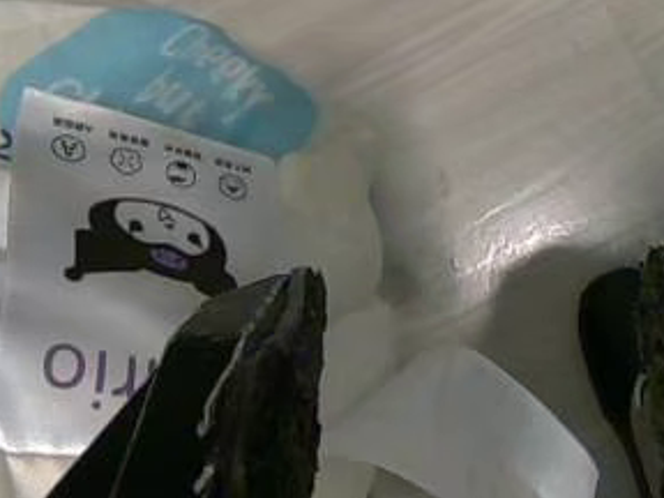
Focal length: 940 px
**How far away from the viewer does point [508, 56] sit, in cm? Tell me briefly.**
Roughly 65.8 cm.

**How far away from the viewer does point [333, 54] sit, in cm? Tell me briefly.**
Roughly 68.0 cm.

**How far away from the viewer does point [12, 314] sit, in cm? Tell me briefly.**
Roughly 16.3 cm.

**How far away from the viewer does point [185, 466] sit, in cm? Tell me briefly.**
Roughly 7.0 cm.

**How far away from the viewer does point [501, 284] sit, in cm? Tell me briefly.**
Roughly 66.5 cm.

